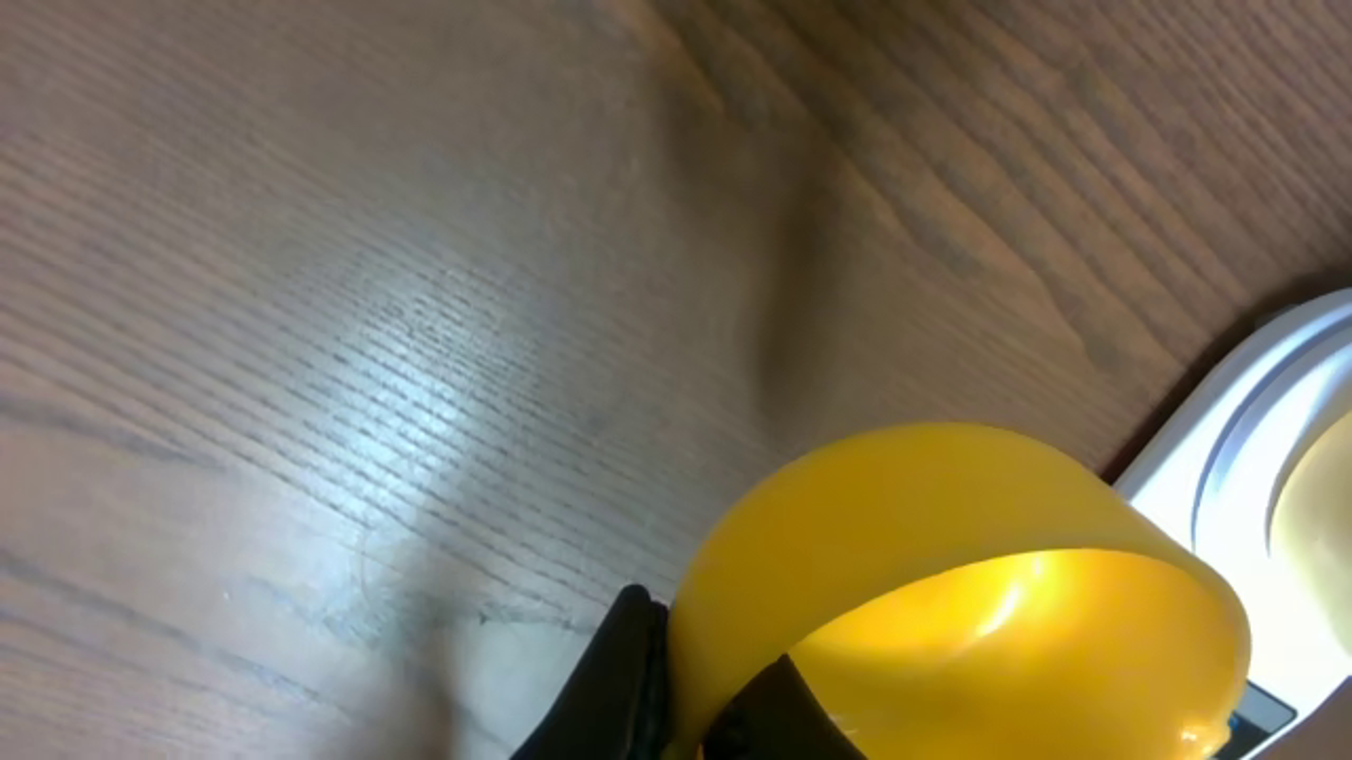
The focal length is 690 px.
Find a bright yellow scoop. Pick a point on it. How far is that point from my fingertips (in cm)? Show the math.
Where the fingertips would meet: at (674, 624), depth ≈ 9.5 cm
Bright yellow scoop: at (998, 621), depth ≈ 11.3 cm
Forward = object depth − fingertip depth = 11.3 − 9.5 = 1.8 cm
Right of the fingertips ≈ 5.3 cm
Down from the fingertips ≈ 0.6 cm
Straight-line distance = √(forward² + right² + down²) = √(1.8² + 5.3² + 0.6²) = 5.6 cm
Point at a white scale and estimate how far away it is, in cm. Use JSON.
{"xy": [1205, 478], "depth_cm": 24.5}
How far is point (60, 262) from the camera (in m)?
0.199
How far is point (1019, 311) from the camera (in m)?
0.243
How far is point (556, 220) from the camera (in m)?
0.214
